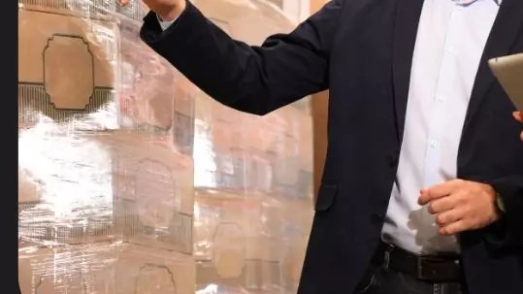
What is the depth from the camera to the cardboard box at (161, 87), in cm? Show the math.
Opposite edges: (122, 19), (191, 154)
Physical span across the view ≈ 35.1 cm
Span in pixels = √((191 - 122)² + (154 - 19)²) = 152 px
Focal length ≈ 1260 px
Depth = focal length × physical span / span in pixels = 1260 × 35.1 / 152 = 291.0 cm
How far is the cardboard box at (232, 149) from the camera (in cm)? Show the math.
Opposite edges: (204, 94), (204, 188)
Physical span across the view ≈ 24.1 cm
Span in pixels = 188 - 94 = 94 px
Depth = focal length × physical span / span in pixels = 1260 × 24.1 / 94 = 323.0 cm
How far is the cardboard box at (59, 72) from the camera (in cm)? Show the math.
Opposite edges: (66, 13), (66, 121)
Physical span across the view ≈ 23.2 cm
Span in pixels = 121 - 13 = 108 px
Depth = focal length × physical span / span in pixels = 1260 × 23.2 / 108 = 270.7 cm
